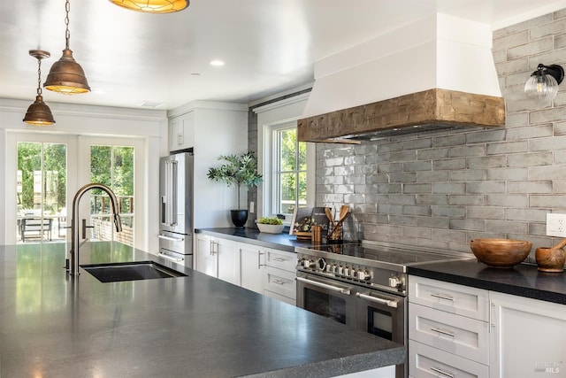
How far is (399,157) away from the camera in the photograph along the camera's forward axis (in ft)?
12.4

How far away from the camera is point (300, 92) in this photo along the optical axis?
4.97m

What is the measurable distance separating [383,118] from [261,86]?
2037 millimetres

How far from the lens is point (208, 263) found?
5.50 meters

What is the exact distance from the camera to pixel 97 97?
561cm

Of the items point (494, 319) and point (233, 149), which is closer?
point (494, 319)

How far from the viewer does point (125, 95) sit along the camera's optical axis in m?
5.47

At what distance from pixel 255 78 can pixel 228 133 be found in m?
1.42

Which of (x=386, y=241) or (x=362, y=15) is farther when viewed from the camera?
(x=386, y=241)

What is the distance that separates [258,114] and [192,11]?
9.30ft

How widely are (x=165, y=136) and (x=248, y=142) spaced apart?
1152 millimetres

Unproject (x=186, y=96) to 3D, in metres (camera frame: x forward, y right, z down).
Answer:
(5.54, -1.01, -0.97)

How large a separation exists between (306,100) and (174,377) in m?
4.00

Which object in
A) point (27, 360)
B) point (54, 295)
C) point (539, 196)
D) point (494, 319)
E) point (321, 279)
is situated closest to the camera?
point (27, 360)

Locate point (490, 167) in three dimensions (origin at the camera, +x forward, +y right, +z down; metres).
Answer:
(3.13, 1.22, -0.12)

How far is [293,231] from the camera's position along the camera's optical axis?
4547 millimetres

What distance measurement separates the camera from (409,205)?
3674 millimetres

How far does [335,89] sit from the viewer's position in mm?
3730

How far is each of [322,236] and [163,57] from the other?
6.07 feet

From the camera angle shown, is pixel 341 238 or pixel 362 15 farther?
pixel 341 238

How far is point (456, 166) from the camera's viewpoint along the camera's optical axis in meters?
3.33

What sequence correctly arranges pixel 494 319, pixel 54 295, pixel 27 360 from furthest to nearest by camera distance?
pixel 494 319, pixel 54 295, pixel 27 360

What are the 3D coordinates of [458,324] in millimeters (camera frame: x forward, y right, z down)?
(2598, 857, 661)
